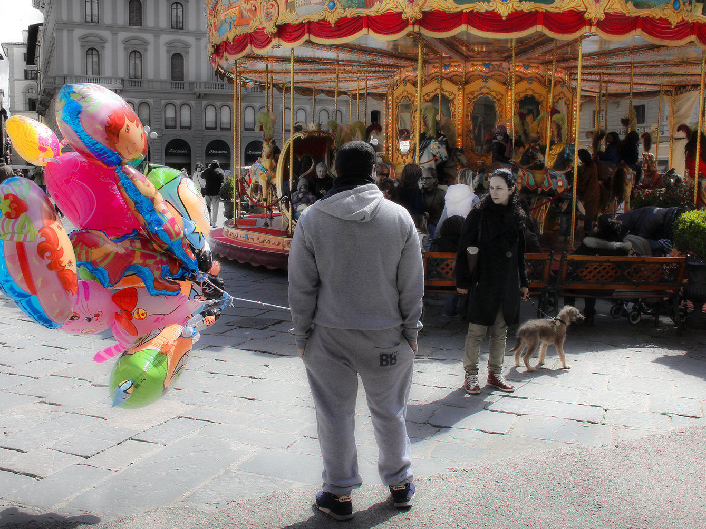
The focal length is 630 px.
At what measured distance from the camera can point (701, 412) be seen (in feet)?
14.0

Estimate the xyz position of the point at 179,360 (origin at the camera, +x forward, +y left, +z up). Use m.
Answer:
(3.09, 0.85, -0.47)

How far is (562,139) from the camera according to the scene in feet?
33.9

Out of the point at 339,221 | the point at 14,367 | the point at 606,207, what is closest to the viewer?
the point at 339,221

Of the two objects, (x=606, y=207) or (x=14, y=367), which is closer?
(x=14, y=367)

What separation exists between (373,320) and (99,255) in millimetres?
1296

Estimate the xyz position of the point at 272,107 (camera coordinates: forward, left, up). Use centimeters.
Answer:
(1269, 163, 318)

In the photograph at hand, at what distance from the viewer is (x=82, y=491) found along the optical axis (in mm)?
3086

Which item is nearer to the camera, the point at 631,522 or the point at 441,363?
the point at 631,522

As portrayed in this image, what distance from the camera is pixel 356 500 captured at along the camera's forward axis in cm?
305

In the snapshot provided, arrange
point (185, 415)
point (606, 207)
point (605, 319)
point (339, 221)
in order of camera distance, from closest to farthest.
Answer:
point (339, 221) < point (185, 415) < point (605, 319) < point (606, 207)

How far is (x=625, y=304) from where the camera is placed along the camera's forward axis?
7.51 metres

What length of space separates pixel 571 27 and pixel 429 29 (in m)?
1.66

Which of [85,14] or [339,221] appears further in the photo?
[85,14]

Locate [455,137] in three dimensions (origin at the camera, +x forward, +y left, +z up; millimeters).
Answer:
(11109, -1811, 2245)

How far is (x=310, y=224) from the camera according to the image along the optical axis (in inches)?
108

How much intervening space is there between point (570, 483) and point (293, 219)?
7.18 m

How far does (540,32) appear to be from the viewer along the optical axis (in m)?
8.26

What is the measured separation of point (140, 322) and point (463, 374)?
288cm

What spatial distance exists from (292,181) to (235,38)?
2285mm

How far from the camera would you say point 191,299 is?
3197mm

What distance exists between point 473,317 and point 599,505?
168 centimetres

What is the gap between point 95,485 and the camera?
3.15 metres
